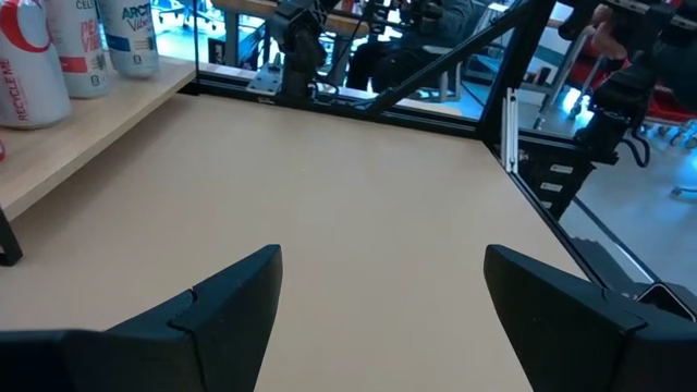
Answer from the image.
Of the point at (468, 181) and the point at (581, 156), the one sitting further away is the point at (581, 156).
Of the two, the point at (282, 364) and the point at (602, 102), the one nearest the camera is the point at (282, 364).
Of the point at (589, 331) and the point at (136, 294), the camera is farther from the point at (136, 294).
